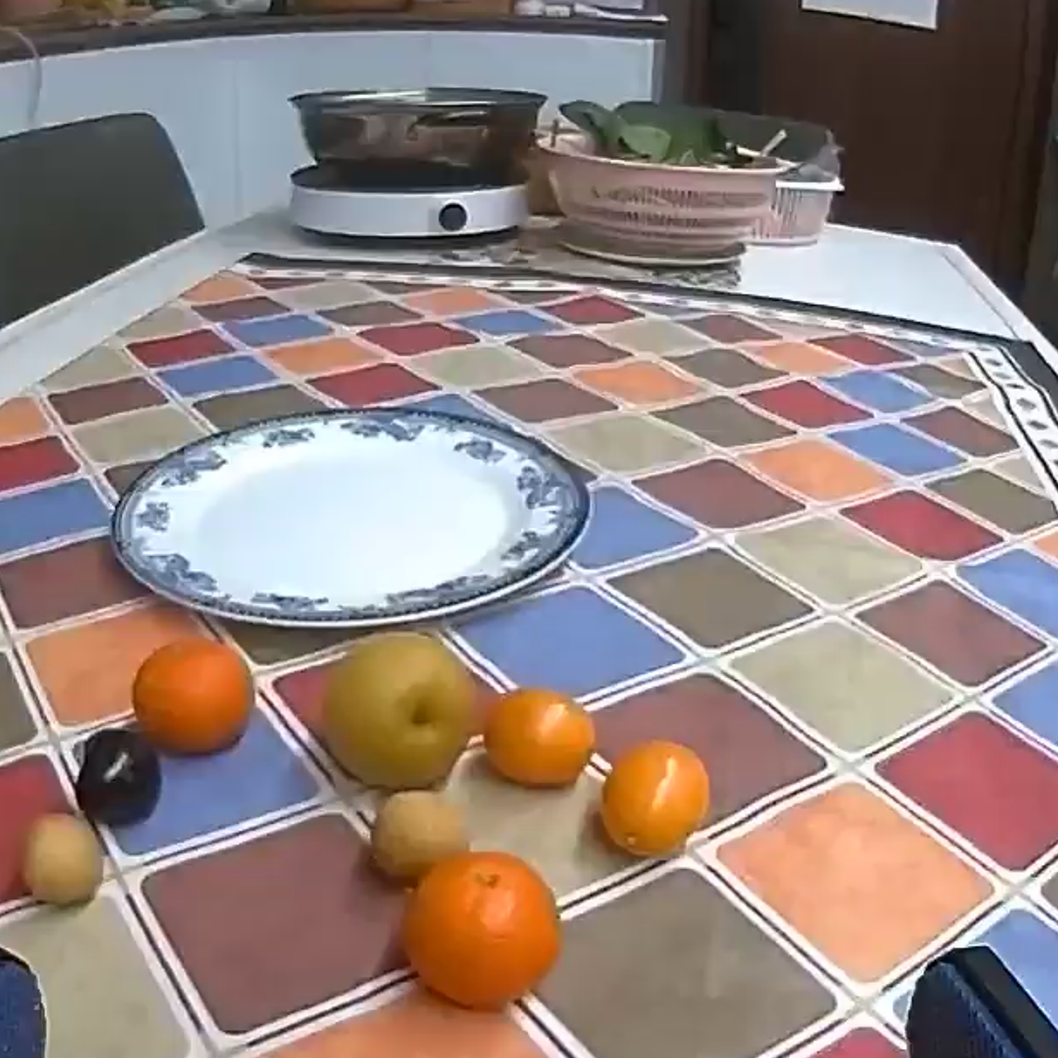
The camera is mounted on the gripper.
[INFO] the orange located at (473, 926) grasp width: 3.9 cm
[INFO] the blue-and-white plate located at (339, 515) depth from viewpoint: 48.8 cm
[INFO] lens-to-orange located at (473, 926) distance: 25.1 cm
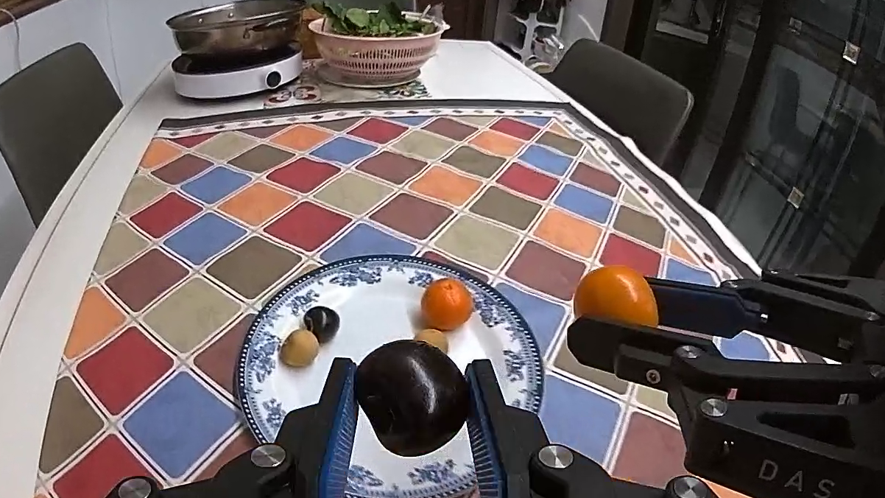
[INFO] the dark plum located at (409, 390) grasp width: 2.5 cm
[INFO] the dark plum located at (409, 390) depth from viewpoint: 10.2 cm
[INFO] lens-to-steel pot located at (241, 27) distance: 61.9 cm
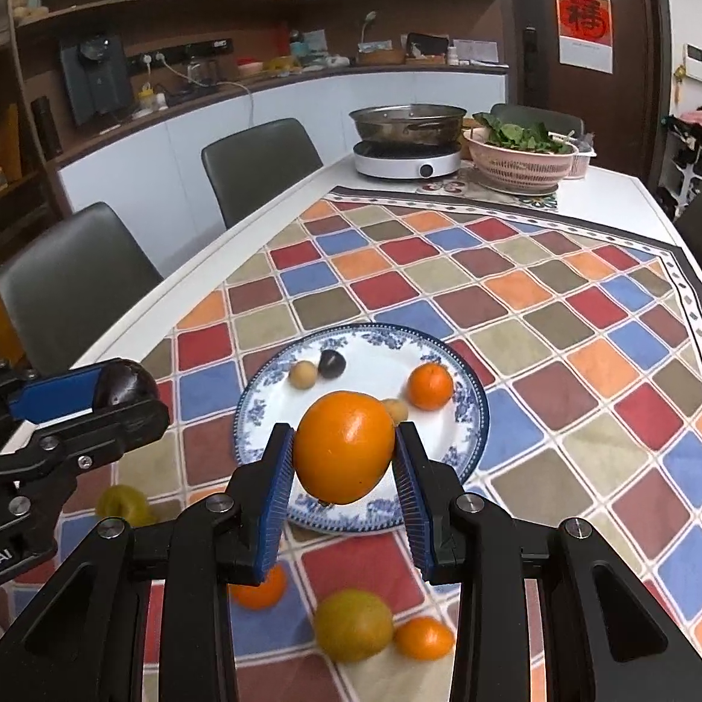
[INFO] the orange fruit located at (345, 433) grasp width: 3.0 cm
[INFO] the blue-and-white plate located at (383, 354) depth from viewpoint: 36.2 cm
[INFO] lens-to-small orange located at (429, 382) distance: 29.6 cm
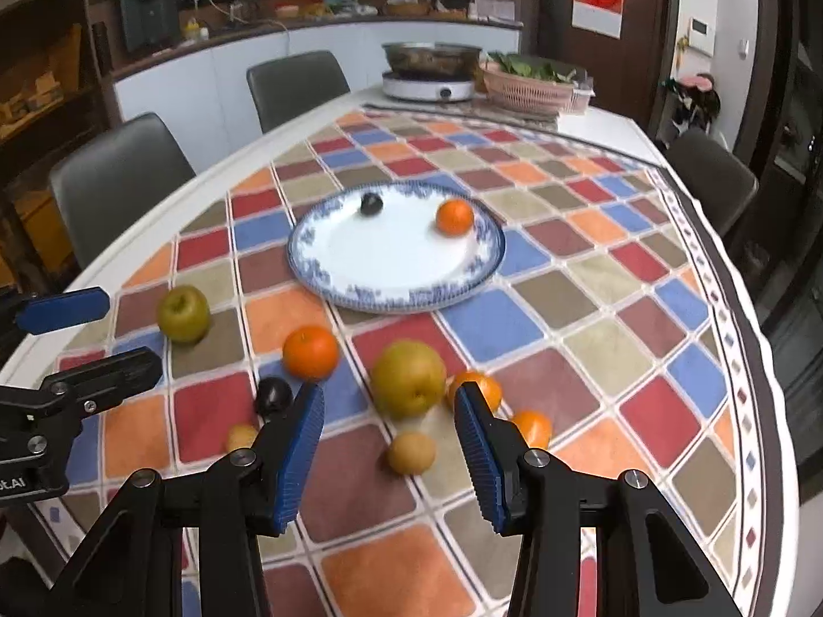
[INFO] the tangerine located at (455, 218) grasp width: 3.8 cm
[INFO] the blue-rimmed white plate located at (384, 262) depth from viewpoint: 33.2 cm
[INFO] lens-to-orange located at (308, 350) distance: 22.8 cm
